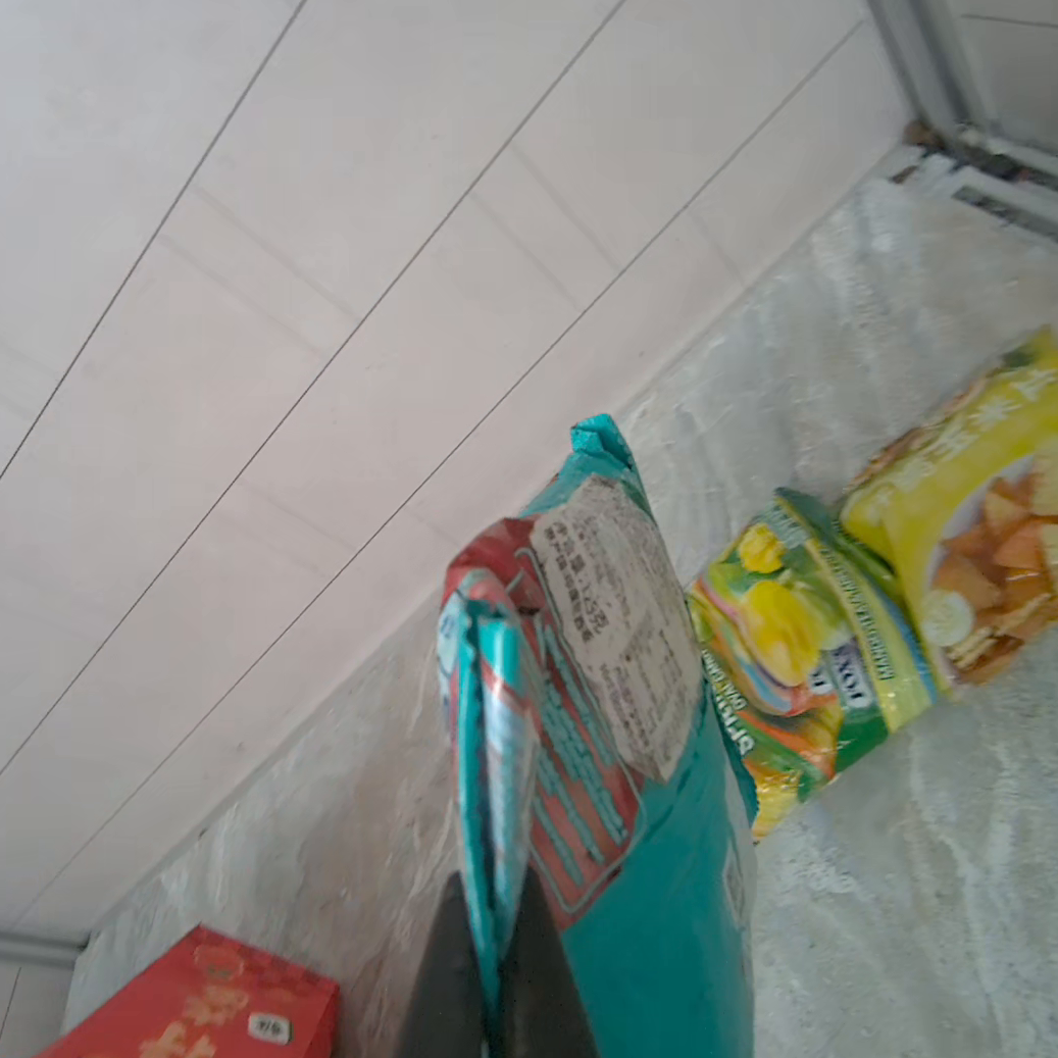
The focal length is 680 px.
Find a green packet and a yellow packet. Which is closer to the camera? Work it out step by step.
Green packet: pixel (817, 670), depth ≈ 31.6 cm
Yellow packet: pixel (1055, 466), depth ≈ 26.0 cm
Compare the depths: 26.0 < 31.6
Answer: yellow packet
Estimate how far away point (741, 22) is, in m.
0.420
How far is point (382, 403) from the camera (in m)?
0.525
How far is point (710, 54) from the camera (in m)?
0.428
